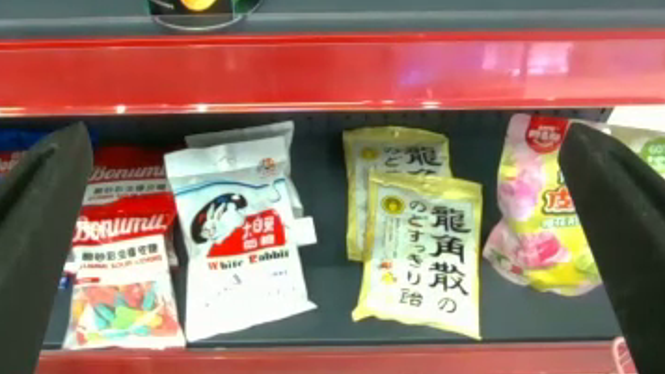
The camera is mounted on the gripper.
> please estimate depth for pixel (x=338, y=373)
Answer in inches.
Around 26.2 inches.
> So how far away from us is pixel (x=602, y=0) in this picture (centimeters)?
Around 33.1 centimeters.
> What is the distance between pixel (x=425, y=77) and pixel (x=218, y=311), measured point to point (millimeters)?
Around 412 millimeters.
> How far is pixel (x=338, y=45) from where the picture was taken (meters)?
Around 0.307 meters.
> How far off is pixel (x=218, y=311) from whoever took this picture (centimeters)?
Around 64.8 centimeters.
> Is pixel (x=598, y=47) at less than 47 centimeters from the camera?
Yes.
